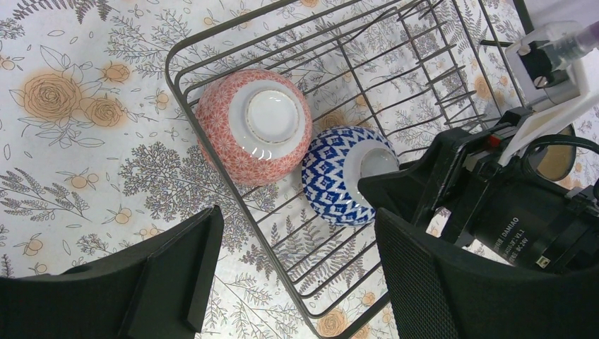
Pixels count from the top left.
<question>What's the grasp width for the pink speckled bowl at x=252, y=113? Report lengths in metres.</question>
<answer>0.092</answer>
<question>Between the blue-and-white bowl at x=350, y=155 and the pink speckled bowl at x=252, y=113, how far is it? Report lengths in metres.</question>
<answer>0.104</answer>
